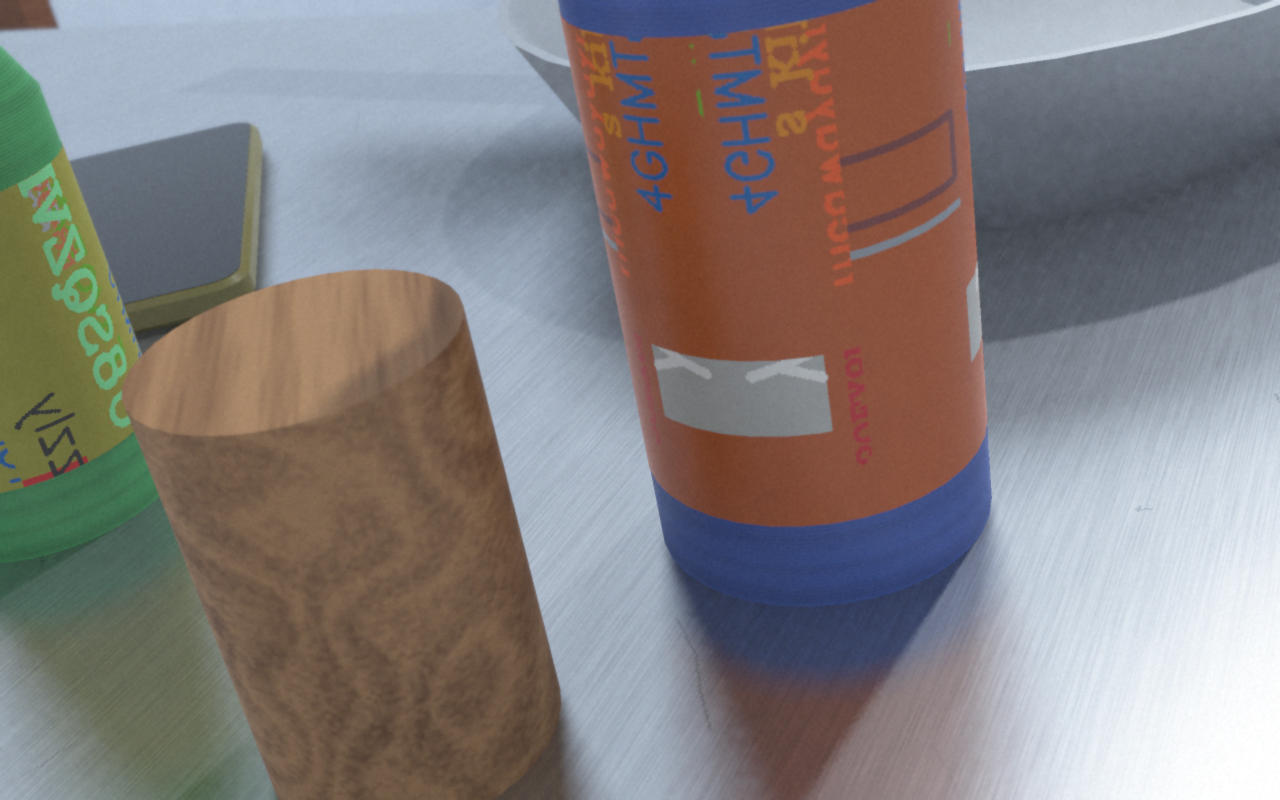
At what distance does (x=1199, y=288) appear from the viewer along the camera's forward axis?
29.2 cm

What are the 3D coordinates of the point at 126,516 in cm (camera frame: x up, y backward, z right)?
(-2.2, -28.4, -9.8)

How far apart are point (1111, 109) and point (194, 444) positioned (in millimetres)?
209

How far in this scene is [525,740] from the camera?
203 mm

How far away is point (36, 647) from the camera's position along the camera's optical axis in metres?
0.252

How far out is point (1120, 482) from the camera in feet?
0.788

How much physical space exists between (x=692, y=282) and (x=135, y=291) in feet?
0.687

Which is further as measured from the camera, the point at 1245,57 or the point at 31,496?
the point at 1245,57

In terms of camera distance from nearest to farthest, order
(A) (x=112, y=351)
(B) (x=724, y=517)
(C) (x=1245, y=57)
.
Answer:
1. (B) (x=724, y=517)
2. (A) (x=112, y=351)
3. (C) (x=1245, y=57)

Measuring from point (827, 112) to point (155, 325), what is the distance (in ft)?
0.739

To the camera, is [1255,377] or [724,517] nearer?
[724,517]

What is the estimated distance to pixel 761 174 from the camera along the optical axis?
0.191 meters

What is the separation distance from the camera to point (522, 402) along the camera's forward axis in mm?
299

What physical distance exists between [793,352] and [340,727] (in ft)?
0.256

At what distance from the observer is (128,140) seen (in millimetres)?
515

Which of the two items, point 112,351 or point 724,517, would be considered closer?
point 724,517

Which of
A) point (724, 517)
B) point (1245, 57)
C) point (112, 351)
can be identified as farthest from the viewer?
point (1245, 57)

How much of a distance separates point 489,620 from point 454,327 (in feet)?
0.128

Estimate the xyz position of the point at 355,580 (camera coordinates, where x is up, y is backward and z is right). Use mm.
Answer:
(-22, -179, -34)

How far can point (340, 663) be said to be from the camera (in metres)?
0.184

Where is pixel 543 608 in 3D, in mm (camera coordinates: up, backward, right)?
(-33, -237, -15)

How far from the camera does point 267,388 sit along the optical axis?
0.177 meters

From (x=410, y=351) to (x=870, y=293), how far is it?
64 mm
